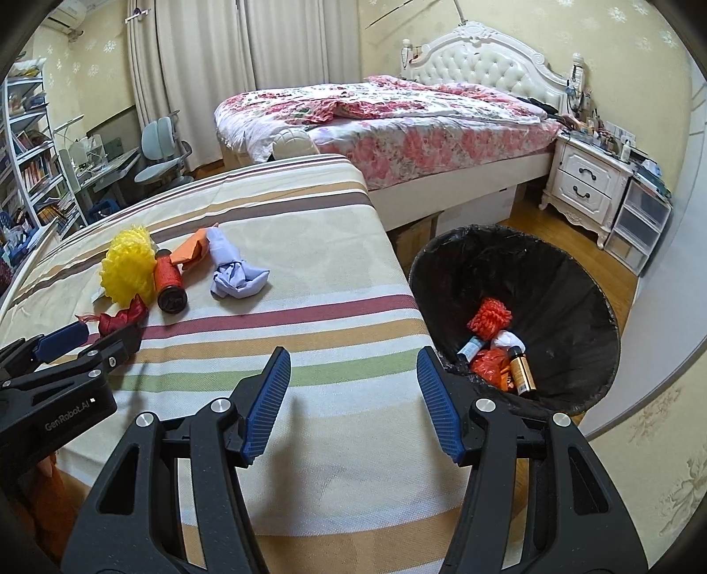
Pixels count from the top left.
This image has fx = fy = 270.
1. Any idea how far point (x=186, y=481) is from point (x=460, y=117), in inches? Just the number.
43.4
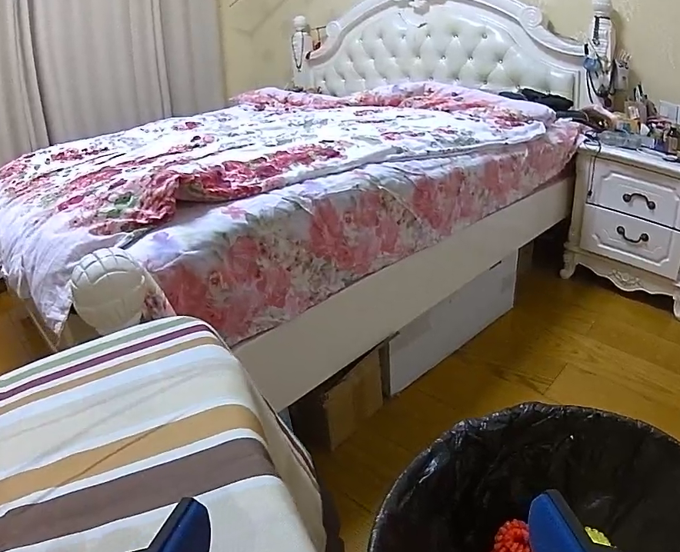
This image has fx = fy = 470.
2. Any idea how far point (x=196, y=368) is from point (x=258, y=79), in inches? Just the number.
127.7
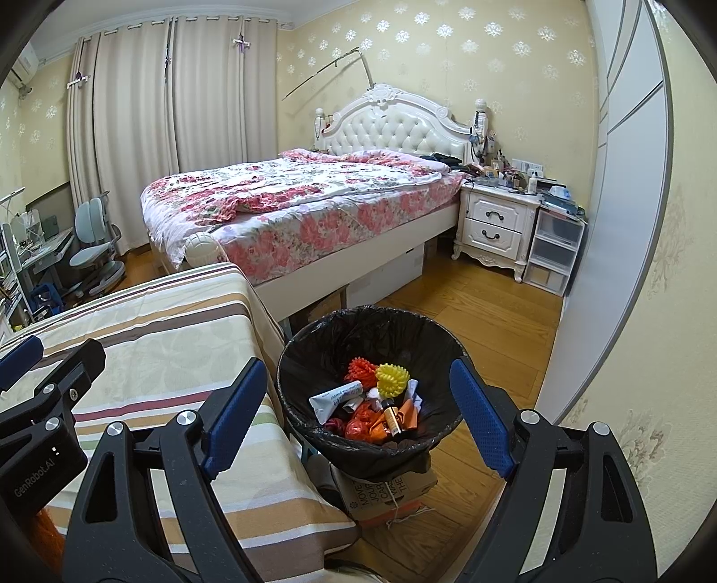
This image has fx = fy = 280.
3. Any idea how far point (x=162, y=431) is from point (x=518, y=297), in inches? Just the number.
68.4
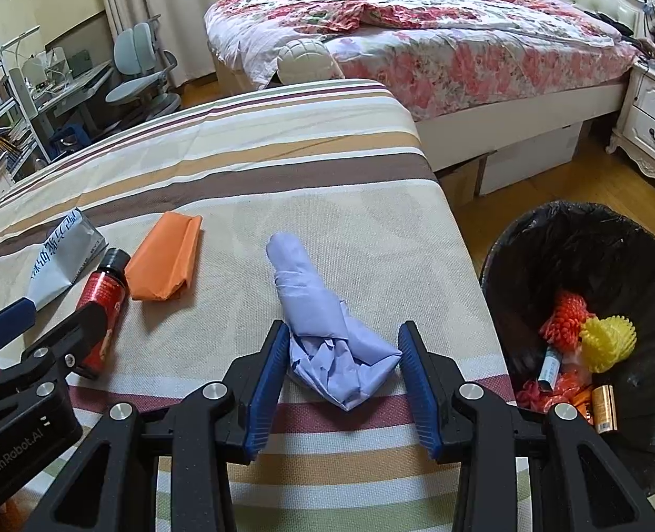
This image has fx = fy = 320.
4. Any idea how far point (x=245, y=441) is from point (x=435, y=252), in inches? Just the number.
4.7
